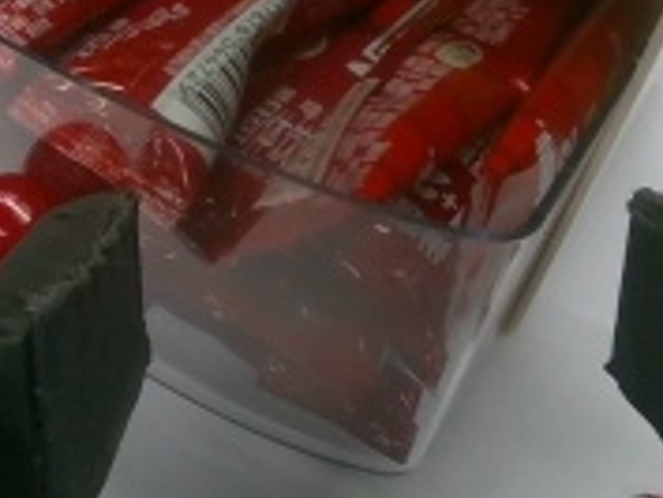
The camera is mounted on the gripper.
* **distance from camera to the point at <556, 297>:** 186 mm.
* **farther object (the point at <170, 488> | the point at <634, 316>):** The point at <170, 488>.
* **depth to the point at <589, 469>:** 161 mm.
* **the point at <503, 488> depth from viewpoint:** 156 mm.
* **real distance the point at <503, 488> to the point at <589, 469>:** 18 mm.
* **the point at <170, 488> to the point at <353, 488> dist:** 33 mm.
